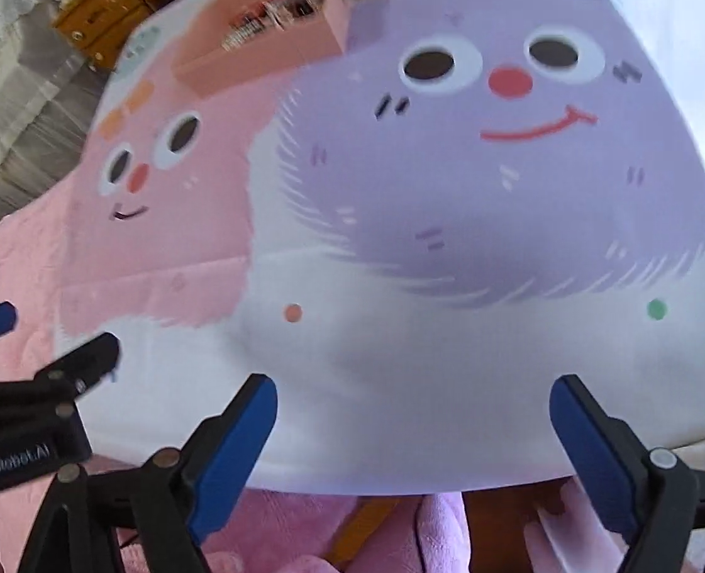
Does this frame include the peach tray? True or false?

true

Of the spot at x=341, y=112 and the spot at x=388, y=447, which sits deeper in the scene?

the spot at x=341, y=112

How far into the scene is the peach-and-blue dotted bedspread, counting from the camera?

not visible

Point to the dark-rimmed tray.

no dark-rimmed tray visible

What's the depth of the cartoon-printed table at x=444, y=374 in this frame?

21.2 centimetres

